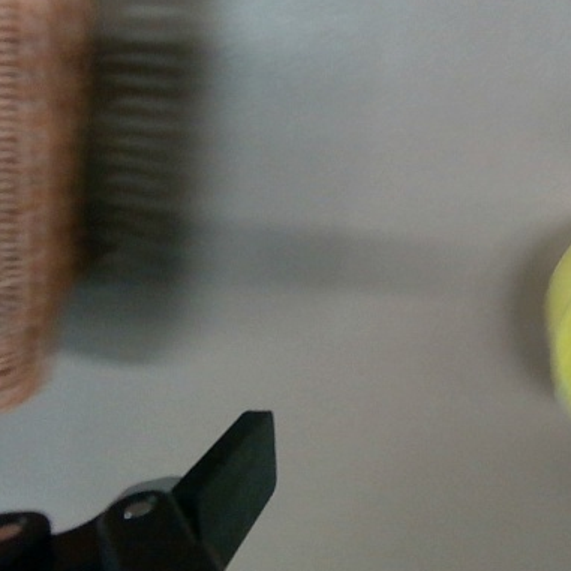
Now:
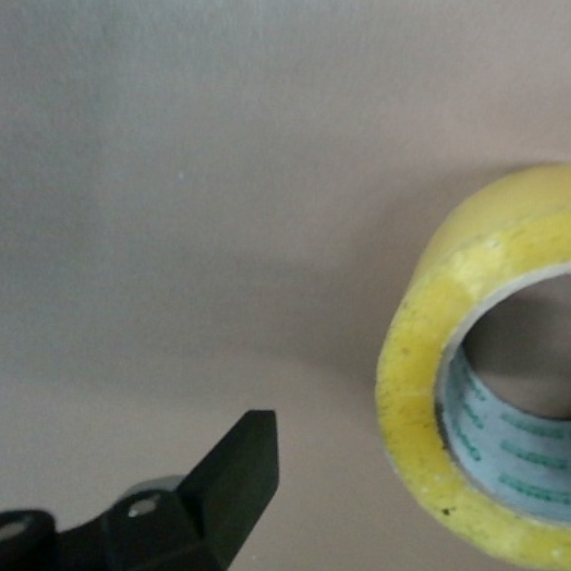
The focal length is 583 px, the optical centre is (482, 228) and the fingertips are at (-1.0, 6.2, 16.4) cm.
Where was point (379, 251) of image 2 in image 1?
[531, 278]
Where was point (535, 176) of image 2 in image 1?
out of view
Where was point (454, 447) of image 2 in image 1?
out of view
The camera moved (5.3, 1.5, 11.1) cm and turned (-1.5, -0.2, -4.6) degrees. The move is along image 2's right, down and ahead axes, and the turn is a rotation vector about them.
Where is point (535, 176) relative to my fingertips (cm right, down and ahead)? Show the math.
In image 1: out of view, so can't triangulate
Depth by eye ≈ 16.5 cm
Right of the camera = (x - centre x) · depth / focal length = (535 - 482) · 16.5 / 583 = 1.5 cm
Down from the camera = (y - centre y) · depth / focal length = (176 - 228) · 16.5 / 583 = -1.5 cm
From the fingertips = (right, down, depth) - fingertips = (1.5, -1.5, 16.5) - (-1.0, 6.2, 16.4) = (2.5, -7.7, 0.1) cm
Between the fingers? no
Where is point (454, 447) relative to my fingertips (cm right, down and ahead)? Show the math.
In image 1: out of view, so can't triangulate
Depth by eye ≈ 15.4 cm
Right of the camera = (x - centre x) · depth / focal length = (454 - 482) · 15.4 / 583 = -0.7 cm
Down from the camera = (y - centre y) · depth / focal length = (447 - 228) · 15.4 / 583 = 5.8 cm
From the fingertips = (right, down, depth) - fingertips = (-0.7, 5.8, 15.4) - (-1.0, 6.2, 16.4) = (0.3, -0.4, -1.0) cm
Between the fingers? yes
